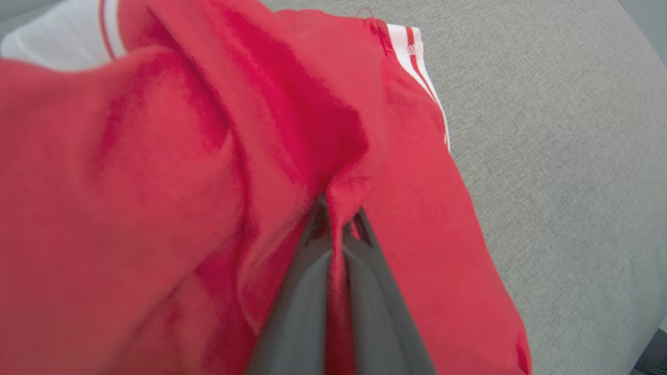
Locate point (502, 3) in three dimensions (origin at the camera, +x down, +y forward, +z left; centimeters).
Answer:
(-17.4, 26.7, -15.9)

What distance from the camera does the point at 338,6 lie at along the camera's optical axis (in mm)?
231

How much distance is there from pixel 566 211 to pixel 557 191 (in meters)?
0.017

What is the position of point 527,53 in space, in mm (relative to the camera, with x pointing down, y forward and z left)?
(-122, 257, -175)

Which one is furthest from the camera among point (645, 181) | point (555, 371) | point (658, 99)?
point (658, 99)

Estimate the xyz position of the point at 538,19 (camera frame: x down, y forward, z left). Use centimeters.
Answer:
(-16.4, 27.2, -19.9)

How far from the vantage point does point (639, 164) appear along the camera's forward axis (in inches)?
10.38

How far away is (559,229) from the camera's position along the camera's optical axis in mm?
224

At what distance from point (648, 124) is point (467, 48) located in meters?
0.222

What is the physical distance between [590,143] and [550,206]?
0.084 m

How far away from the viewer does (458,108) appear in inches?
8.87

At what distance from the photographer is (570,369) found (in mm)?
209

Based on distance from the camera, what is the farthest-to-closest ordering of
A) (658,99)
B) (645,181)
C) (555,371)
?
(658,99), (645,181), (555,371)

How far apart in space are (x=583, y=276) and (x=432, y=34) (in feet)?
0.749

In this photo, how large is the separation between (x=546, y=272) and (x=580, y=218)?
0.058 metres

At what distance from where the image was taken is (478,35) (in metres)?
0.249

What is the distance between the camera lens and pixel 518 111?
23.8 centimetres

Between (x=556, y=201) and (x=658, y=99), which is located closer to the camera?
(x=556, y=201)

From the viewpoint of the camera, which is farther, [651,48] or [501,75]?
[651,48]

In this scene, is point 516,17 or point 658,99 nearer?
point 516,17

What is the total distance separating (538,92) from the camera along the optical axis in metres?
0.248

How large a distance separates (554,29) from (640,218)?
0.643 ft

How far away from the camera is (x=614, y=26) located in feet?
0.999
